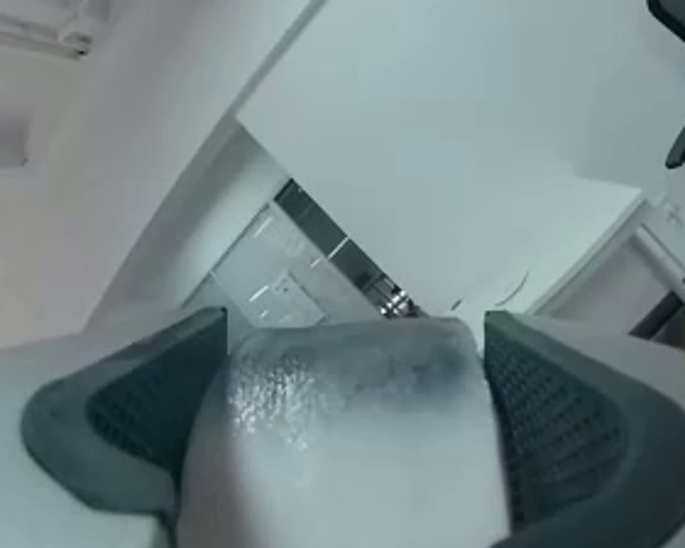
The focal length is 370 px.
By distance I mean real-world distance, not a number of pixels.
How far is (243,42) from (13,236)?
124.60 inches

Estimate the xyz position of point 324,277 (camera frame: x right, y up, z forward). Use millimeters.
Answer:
(-216, -47, 4482)

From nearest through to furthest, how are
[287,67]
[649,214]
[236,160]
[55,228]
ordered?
1. [649,214]
2. [287,67]
3. [55,228]
4. [236,160]

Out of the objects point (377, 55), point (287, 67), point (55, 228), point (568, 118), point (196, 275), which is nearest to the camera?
point (568, 118)

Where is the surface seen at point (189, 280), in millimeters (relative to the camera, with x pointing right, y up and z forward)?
(-2119, -162, 5138)

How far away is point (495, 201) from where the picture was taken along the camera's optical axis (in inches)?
60.27

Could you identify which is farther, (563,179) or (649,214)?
(563,179)

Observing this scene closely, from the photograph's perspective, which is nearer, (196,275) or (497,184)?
(497,184)

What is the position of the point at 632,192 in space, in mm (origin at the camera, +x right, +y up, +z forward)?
(801, 166, 854)

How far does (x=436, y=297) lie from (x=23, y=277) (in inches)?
148.54

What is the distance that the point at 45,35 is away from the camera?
5.618 feet

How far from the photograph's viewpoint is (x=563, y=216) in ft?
3.98

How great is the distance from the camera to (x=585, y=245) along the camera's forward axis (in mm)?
937

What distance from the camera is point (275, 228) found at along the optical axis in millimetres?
4511

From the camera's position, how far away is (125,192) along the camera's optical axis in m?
2.23

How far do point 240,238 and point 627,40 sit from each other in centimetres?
444.7

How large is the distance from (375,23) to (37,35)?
7.395ft

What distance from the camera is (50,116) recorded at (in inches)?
92.64

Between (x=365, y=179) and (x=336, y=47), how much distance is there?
2.198 feet

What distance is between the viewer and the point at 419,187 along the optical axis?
1621mm

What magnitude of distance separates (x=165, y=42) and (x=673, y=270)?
2929 mm

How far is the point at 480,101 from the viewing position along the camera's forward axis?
1.41m

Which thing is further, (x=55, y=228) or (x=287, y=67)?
(x=55, y=228)
